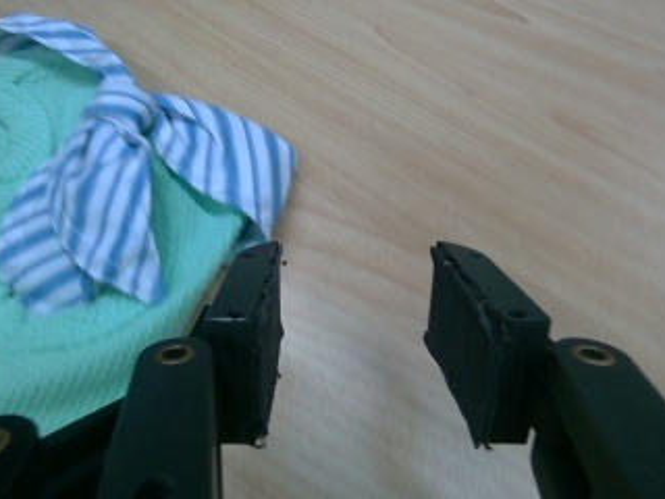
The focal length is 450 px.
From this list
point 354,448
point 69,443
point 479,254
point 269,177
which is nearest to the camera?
point 69,443

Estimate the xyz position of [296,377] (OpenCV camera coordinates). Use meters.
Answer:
(-0.011, 0.038, 0.135)

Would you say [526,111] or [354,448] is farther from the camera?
[526,111]

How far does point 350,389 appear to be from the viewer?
0.13 m

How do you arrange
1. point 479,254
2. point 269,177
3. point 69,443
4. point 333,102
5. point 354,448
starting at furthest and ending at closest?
point 333,102 > point 269,177 > point 354,448 > point 479,254 > point 69,443

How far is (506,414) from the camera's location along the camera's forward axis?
0.246 feet

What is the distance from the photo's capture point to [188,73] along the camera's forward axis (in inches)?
7.73

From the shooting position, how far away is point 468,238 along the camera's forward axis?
0.16 meters

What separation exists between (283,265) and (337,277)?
0.061 feet

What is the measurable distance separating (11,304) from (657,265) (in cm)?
21.4

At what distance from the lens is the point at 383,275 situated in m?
0.15

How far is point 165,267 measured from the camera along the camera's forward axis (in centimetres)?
14.1

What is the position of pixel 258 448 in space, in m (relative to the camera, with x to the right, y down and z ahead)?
(-0.020, 0.055, 0.124)

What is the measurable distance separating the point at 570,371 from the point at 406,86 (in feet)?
0.52

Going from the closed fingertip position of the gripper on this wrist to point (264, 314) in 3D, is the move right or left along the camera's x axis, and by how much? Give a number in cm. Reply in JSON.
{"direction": "left", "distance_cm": 1.8}

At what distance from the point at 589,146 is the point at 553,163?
1.9 cm

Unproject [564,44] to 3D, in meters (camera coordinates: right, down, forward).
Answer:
(0.109, -0.096, 0.214)

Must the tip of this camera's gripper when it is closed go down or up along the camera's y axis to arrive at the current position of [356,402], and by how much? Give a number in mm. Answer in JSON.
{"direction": "down", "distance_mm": 38}

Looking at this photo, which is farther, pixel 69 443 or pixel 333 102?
pixel 333 102

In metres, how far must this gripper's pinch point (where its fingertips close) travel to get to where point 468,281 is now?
0.03

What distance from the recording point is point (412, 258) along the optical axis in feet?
0.51

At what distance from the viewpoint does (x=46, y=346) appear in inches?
5.18

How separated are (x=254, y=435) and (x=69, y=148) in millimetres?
122

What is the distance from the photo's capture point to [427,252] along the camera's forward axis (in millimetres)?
157

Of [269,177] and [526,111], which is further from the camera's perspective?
[526,111]

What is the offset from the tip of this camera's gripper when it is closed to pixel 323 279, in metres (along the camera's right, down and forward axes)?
(-0.009, 0.004, 0.038)

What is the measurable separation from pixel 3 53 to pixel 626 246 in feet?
0.84
